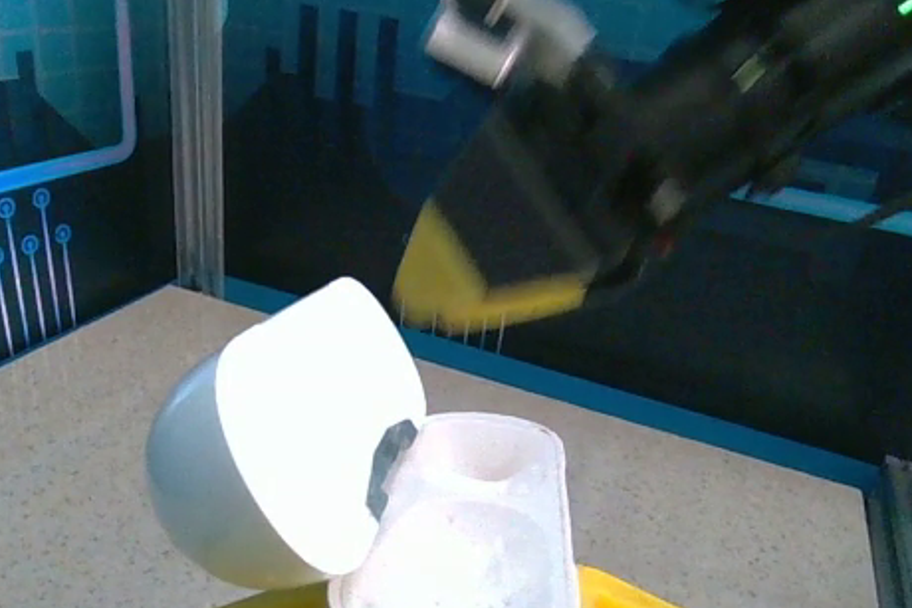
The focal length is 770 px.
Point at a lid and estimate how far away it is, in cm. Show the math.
Location: (266, 436)
Opposite edges: (231, 341), (358, 563)
Size in pixels = sqrt((358 - 231)^2 + (563 - 341)^2) = 256 px
Physical size: about 2.1 cm
Distance from the camera = focal length * physical size / size in pixels = 770 * 2.1 / 256 = 6.3 cm
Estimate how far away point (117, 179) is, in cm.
76.4
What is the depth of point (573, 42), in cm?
28.4
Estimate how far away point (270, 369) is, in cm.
6.8
